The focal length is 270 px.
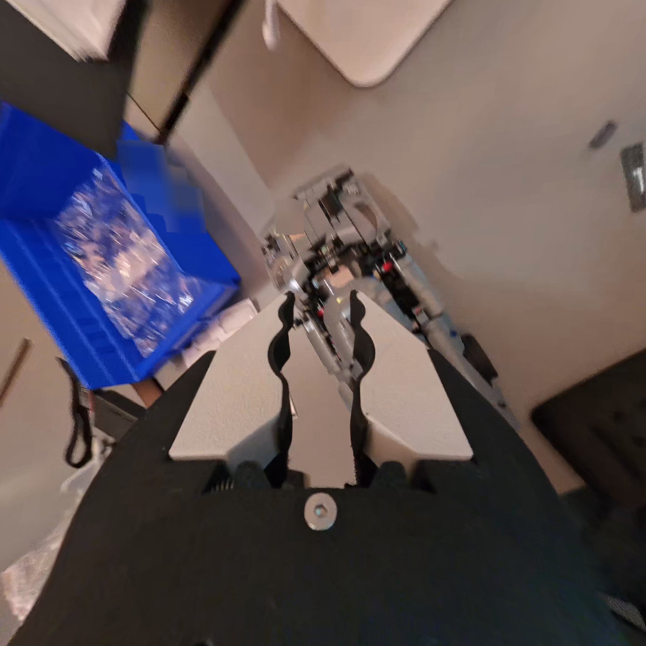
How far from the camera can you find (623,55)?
0.656 ft

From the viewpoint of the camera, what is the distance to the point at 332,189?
9.71 inches

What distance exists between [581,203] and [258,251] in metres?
0.308

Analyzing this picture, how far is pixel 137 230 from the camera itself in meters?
0.374

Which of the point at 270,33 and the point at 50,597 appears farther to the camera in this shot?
the point at 270,33

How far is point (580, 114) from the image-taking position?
8.39 inches

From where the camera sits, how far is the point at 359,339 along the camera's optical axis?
4.27 inches

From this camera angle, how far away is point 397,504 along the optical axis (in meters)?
0.050

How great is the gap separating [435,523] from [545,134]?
305 mm

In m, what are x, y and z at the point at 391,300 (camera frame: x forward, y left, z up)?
(0.223, -0.056, 0.018)

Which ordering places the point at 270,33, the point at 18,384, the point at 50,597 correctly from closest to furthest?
the point at 50,597
the point at 270,33
the point at 18,384

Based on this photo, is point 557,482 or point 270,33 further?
point 557,482

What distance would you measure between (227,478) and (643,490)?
1.103ft

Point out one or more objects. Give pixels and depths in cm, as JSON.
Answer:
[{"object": "bin", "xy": [45, 195], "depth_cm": 36.9}]

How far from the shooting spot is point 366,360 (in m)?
0.097

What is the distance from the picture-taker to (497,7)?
21.9 centimetres

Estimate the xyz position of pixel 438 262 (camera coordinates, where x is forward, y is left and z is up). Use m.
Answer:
(0.264, -0.113, 0.059)

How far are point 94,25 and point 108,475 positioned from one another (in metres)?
0.220
